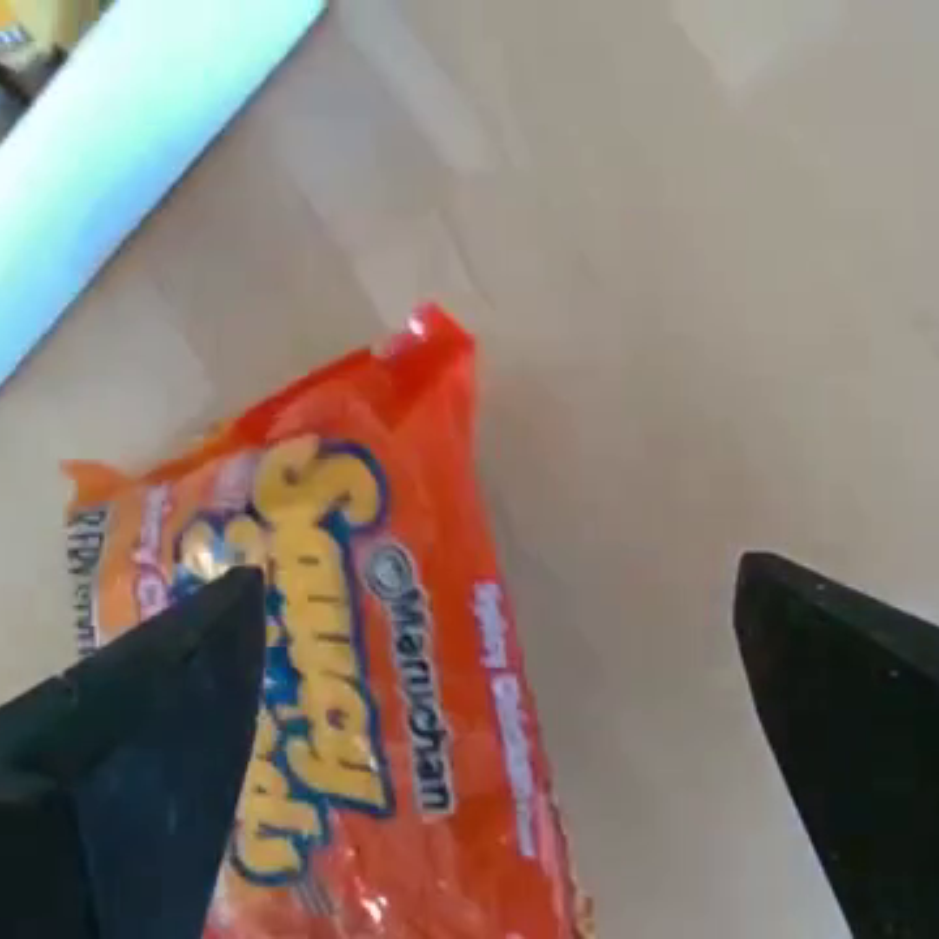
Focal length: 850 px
[request] Name the horizontal side of the red-orange packet seen at x=397, y=833, as seen in the picture, where the gripper is.
[reply] Right
[request] Determine whether the white tray seen at x=170, y=63 lies to the right or left of the gripper in image coordinates.
[reply] Left
[request] Toward the red-orange packet seen at x=397, y=833 in the image: is the white tray seen at x=170, y=63 moved up or down?
[reply] Down
[request] Does forward motion of 2 inches put the gripper's fingertips on the near side of the point level with the white tray seen at x=170, y=63?
[reply] Yes
